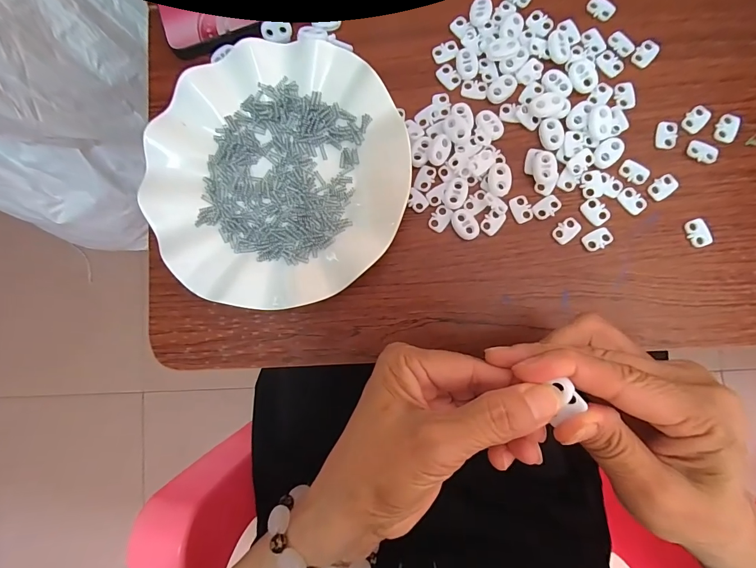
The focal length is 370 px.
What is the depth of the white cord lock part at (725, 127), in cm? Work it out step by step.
Endpoints: (732, 114), (721, 142)
Physical size ≈ 2.1 cm
Size in pixels = sqrt((732 - 721)^2 + (142 - 114)^2) = 30 px
Distance = focal length * physical size / size in pixels = 370 * 2.1 / 30 = 25.9 cm
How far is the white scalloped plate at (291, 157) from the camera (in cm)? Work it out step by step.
Endpoints: (143, 174), (412, 174)
Physical size ≈ 19.2 cm
Size in pixels = 412 - 143 = 269 px
Distance = focal length * physical size / size in pixels = 370 * 19.2 / 269 = 26.4 cm
